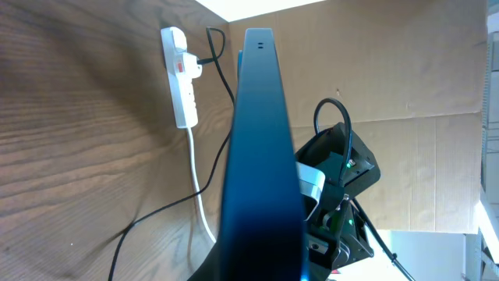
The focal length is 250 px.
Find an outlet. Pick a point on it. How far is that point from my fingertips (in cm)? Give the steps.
Where the fingertips would meet: pixel (248, 230), depth: about 9.5 cm
Outlet: pixel (184, 69), depth: about 50.5 cm
Ahead = object depth - fingertip depth = 50.5 - 9.5 = 41.0 cm
Right of the fingertips: about -13.3 cm
Down from the fingertips: about -17.5 cm
Distance = sqrt(ahead^2 + right^2 + down^2) = sqrt(41.0^2 + (-13.3)^2 + (-17.5)^2) = 46.5 cm
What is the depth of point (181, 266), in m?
0.517
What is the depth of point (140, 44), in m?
0.444
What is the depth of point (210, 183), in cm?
68.1
